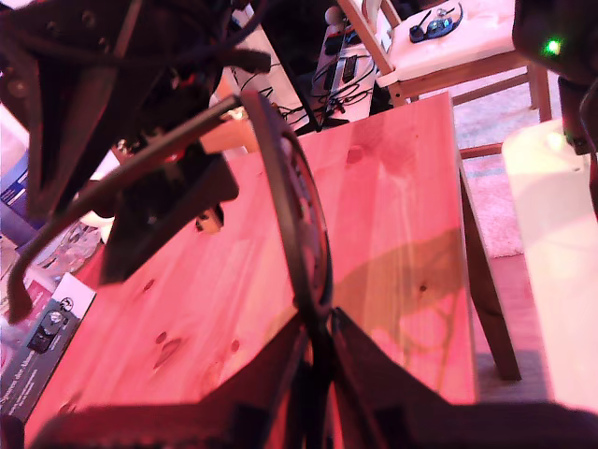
Input: please estimate depth for the spot at x=415, y=94
Answer in cm. Just the number.
Output: 121.8
Input: The spot at x=500, y=213: less than 300 cm from camera? Answer yes or no.
Output: yes
Input: which is deeper the spot at x=557, y=18 or the spot at x=572, y=194
Output: spot at x=572, y=194
